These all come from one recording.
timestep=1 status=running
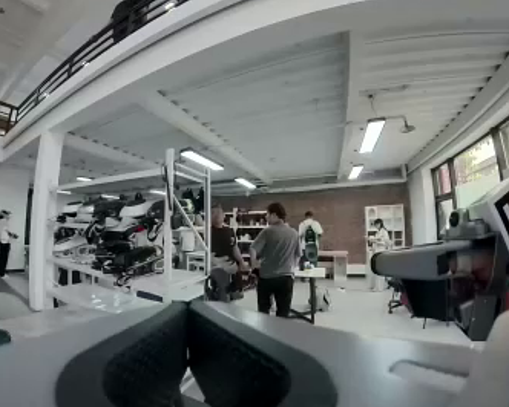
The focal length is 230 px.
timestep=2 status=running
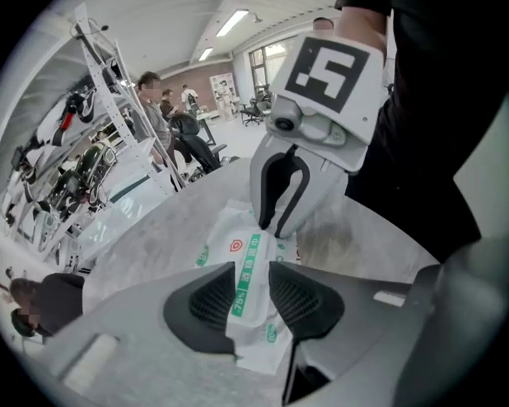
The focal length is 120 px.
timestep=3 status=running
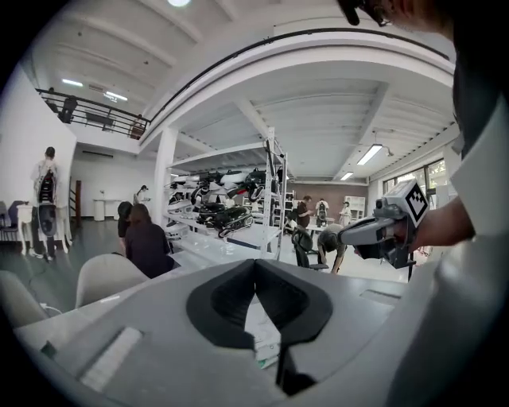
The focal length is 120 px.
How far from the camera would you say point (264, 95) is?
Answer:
approx. 152 centimeters
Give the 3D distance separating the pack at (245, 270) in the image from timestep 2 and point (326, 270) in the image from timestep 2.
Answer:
approx. 11 centimeters
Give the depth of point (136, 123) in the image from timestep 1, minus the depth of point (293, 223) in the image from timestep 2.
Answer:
287 centimeters
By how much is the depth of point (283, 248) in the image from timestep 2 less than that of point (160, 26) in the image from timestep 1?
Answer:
131 centimeters
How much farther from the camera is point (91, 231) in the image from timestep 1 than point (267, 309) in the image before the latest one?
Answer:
164 centimeters
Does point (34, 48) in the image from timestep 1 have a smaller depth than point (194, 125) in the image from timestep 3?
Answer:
no
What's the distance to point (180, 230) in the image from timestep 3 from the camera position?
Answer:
approx. 193 centimeters
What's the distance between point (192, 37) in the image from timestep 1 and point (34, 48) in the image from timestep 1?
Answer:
approx. 572 centimeters
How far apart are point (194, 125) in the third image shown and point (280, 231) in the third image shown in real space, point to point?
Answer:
approx. 296 centimeters
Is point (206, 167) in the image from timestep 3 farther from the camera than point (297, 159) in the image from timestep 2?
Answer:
yes
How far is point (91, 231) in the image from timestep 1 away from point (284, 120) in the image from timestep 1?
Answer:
approx. 292 centimeters
